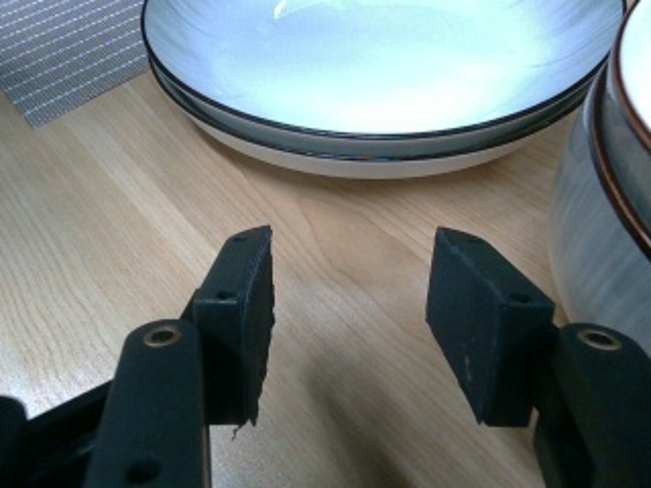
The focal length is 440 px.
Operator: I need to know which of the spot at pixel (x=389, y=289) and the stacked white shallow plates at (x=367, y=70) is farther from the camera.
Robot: stacked white shallow plates at (x=367, y=70)
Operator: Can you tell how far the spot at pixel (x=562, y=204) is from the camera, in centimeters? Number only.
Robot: 9.7
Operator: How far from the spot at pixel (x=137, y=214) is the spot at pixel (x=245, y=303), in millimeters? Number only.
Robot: 105
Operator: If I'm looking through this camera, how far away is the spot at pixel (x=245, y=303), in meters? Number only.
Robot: 0.073
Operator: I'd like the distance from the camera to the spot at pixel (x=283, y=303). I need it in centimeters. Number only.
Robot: 13.7
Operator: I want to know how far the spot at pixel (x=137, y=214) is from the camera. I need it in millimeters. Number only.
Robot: 160
